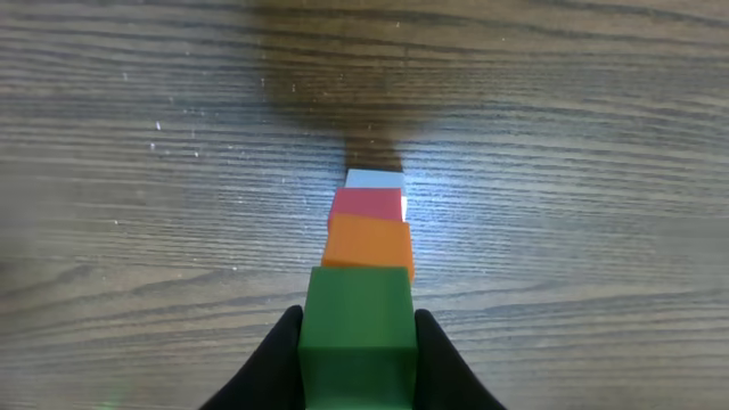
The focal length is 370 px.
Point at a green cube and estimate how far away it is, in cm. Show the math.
Pixel: (358, 343)
Edge pixels: (300, 338), (415, 338)
Apparent size = 415 − 300 = 115 px
Actual size ≈ 2.4 cm
Depth = focal length × actual size ÷ apparent size = 370 × 2.4 ÷ 115 = 7.7 cm
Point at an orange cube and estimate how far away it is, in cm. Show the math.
Pixel: (368, 243)
Edge pixels: (328, 237), (411, 253)
Apparent size = √((411 − 328)² + (253 − 237)²) = 85 px
Actual size ≈ 2.6 cm
Depth = focal length × actual size ÷ apparent size = 370 × 2.6 ÷ 85 = 11.3 cm
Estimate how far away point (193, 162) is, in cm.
17.7
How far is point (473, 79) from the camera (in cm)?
15.4
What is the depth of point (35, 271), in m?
0.211
